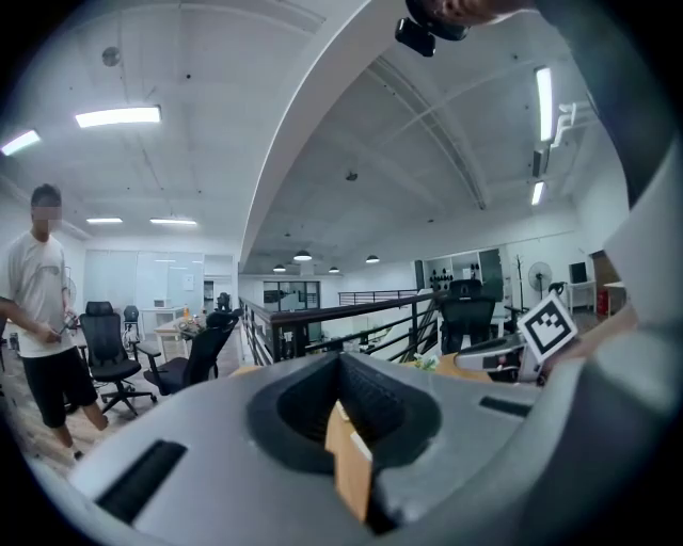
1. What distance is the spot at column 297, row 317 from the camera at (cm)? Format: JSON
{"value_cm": 91.6}
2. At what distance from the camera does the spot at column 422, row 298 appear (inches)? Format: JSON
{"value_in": 71.3}
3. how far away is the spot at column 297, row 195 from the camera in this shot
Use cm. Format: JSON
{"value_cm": 361.3}
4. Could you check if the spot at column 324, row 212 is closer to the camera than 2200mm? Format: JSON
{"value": false}
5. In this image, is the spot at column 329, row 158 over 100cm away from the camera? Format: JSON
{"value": true}
